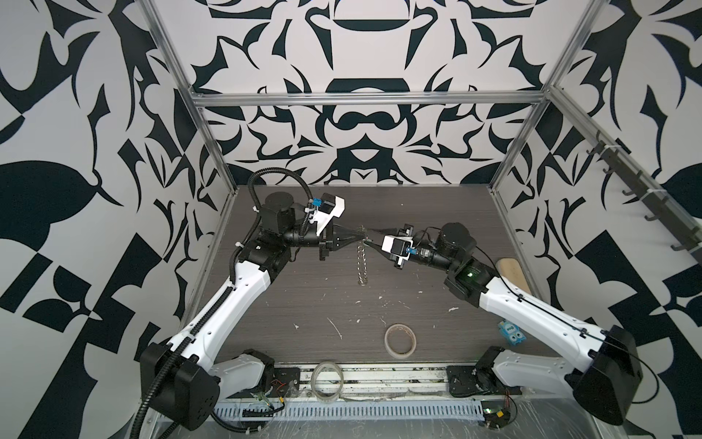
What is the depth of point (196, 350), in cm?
40.8
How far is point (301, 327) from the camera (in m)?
0.856
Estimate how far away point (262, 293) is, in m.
0.531
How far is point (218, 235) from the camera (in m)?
1.131
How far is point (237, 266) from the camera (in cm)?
51.8
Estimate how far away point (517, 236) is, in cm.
112.5
